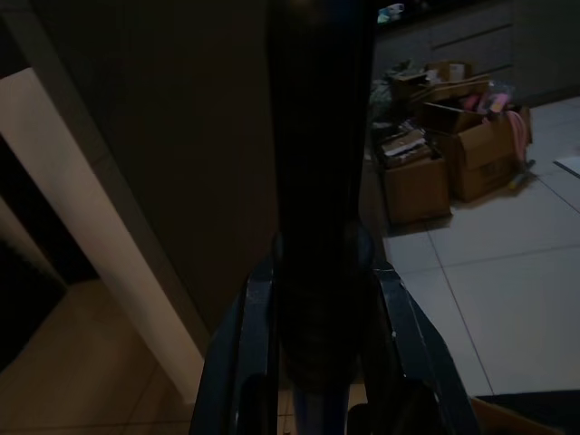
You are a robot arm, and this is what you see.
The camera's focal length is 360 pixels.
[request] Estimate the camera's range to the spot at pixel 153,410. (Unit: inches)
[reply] 40in
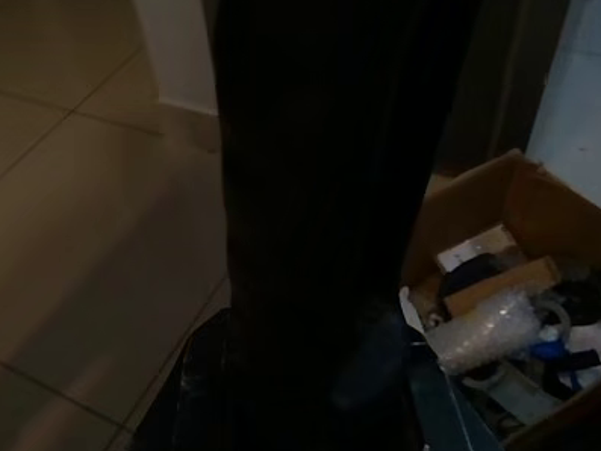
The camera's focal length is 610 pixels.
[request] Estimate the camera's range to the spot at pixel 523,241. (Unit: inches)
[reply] 30in
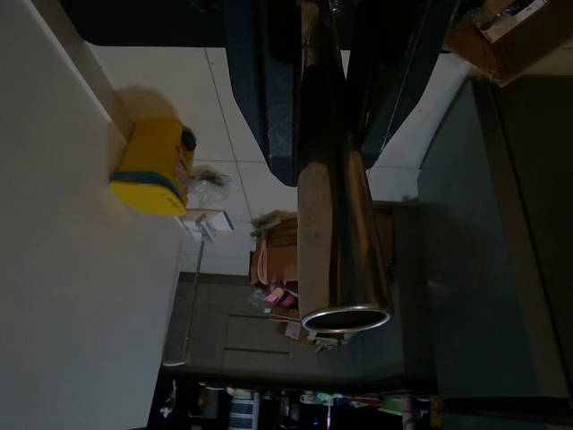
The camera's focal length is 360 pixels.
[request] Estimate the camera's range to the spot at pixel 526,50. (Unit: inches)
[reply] 27in
